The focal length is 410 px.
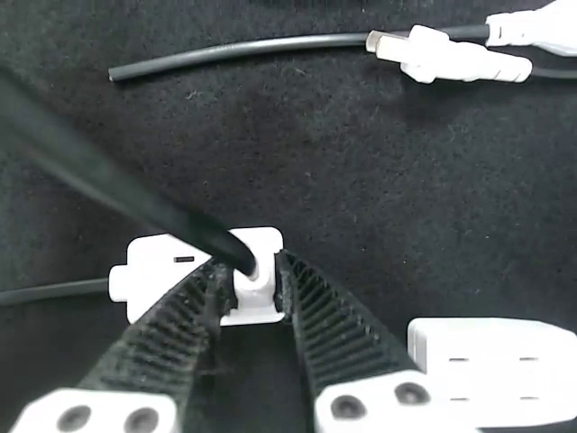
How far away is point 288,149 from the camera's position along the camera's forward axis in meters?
0.143

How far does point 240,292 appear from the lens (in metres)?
0.123

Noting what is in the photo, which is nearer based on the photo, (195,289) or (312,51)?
(195,289)

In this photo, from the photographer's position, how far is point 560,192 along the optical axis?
0.140m

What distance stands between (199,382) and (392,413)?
0.039m

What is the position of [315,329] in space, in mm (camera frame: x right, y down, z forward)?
(8, 28, 98)

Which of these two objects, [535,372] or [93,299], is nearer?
[535,372]

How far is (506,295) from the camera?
142 millimetres

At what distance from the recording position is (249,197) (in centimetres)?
14.4

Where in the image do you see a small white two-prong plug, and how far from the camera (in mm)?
(260, 242), 140 mm

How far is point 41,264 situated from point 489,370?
0.506 ft

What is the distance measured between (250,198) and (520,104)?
0.097 m

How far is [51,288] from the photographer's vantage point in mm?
148

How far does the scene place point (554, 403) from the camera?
126mm

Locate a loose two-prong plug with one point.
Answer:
[451, 56]

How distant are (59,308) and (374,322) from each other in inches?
4.52

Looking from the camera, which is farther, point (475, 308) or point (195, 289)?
point (475, 308)

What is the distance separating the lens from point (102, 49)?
144mm

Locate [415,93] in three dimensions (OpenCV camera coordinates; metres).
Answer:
(0.045, -0.040, 0.140)
